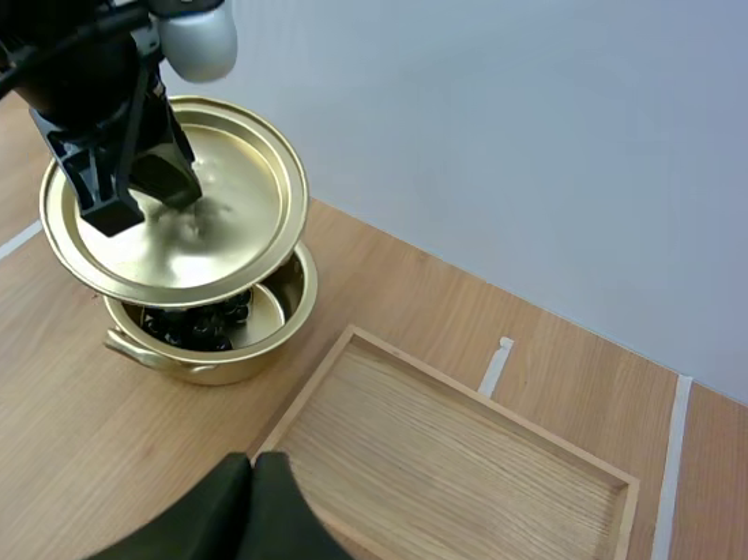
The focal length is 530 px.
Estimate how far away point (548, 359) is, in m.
0.494
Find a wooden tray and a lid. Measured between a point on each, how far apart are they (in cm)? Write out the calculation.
Wooden tray: pixel (485, 517), depth ≈ 39.1 cm
Lid: pixel (190, 258), depth ≈ 33.5 cm
Difference across the image ≈ 27.7 cm
Depth difference = 39.1 - 33.5 = 5.6 cm
Total distance = √(difference across the image² + depth difference²) = √(27.7² + 5.6²) = 28.3 cm
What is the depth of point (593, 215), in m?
0.435
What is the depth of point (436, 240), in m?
0.539
